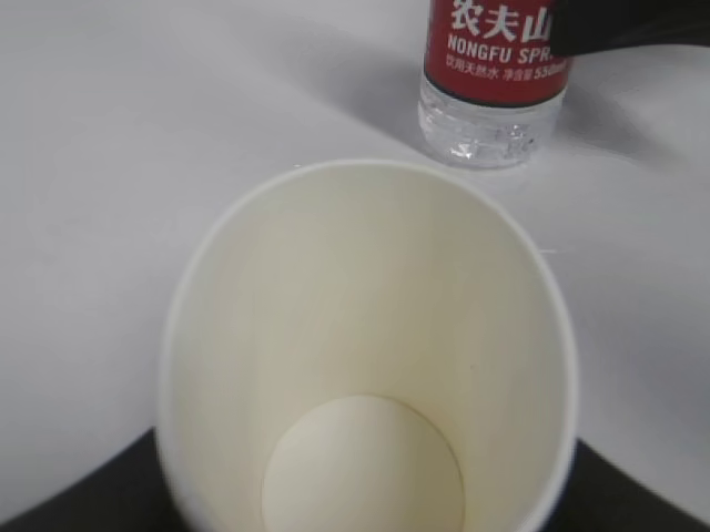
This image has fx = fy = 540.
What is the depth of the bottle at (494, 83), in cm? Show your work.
Real size ~ 5.9 cm
Endpoints: (422, 83), (566, 83)
Size in the image = 566 - 422 = 144 px
Depth = focal length * real size / size in the image = 540 * 5.9 / 144 = 22.1 cm
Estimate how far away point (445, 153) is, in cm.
24.8
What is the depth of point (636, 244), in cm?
21.5
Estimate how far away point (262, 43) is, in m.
0.333
